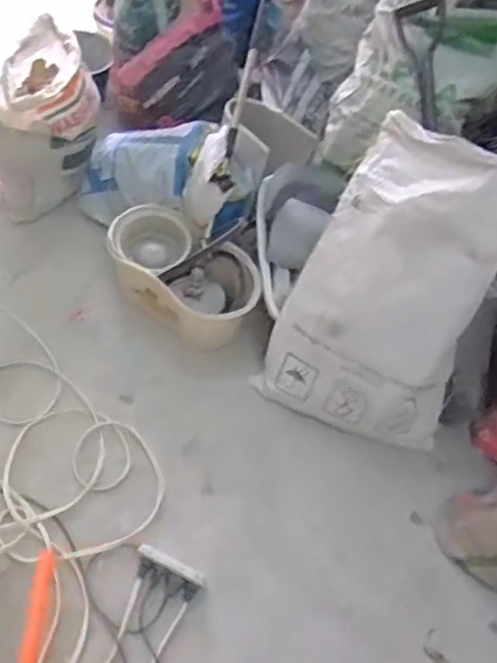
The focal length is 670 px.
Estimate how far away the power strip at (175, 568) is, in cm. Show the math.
Edge pixels: (138, 547), (205, 582)
Real size: about 16.6 cm
Size in pixels = sqrt((205 - 138)^2 + (582 - 547)^2) = 76 px
Distance = focal length * real size / size in pixels = 670 * 16.6 / 76 = 146.3 cm
